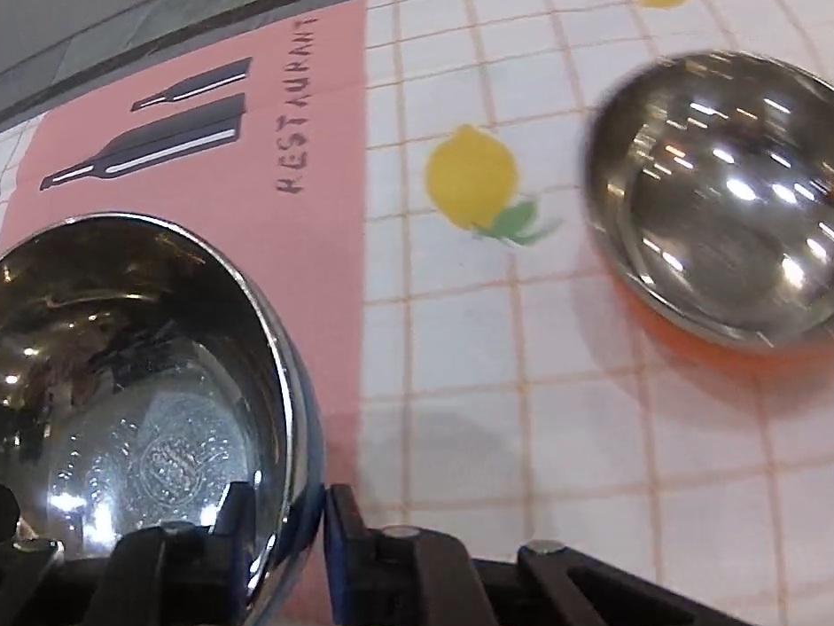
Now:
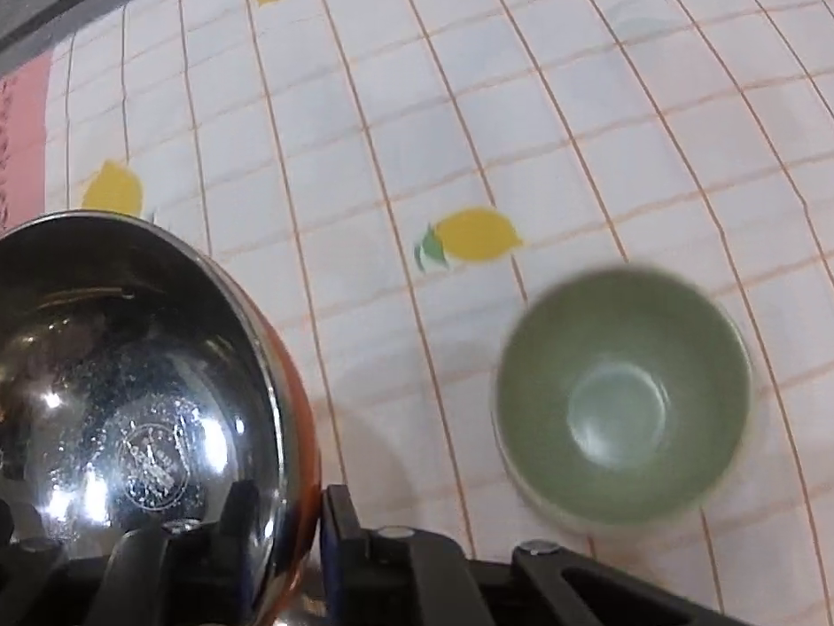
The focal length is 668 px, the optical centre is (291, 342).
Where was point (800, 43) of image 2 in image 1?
out of view
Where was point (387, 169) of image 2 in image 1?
hidden
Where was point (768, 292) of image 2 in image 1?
out of view
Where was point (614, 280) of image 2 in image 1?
out of view
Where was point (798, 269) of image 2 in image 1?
out of view
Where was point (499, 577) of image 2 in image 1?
on the gripper
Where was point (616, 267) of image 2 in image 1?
out of view
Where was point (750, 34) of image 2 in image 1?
out of view
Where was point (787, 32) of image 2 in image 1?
out of view
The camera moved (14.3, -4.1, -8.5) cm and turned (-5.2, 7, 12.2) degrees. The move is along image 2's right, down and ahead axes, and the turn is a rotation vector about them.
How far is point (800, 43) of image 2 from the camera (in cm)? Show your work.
Match in image 1: out of view, so can't triangulate
Depth by eye ≈ 25.7 cm
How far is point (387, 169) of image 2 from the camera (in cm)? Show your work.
Match in image 1: hidden, so can't triangulate
Depth by eye ≈ 33.4 cm
